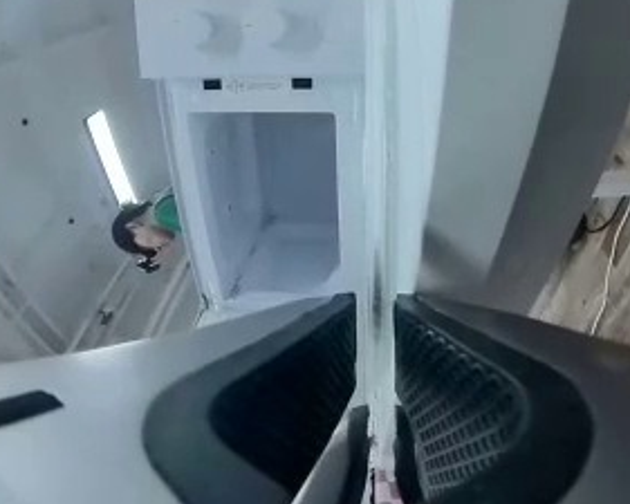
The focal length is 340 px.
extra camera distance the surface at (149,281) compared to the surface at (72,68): 1.1 metres
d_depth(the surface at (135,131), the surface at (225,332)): 3.7 metres
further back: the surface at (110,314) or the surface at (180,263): the surface at (180,263)
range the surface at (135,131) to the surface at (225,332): 4.5 metres
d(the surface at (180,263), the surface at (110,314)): 1.0 metres
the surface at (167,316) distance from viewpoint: 3.7 metres
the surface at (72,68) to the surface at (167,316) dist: 2.7 metres
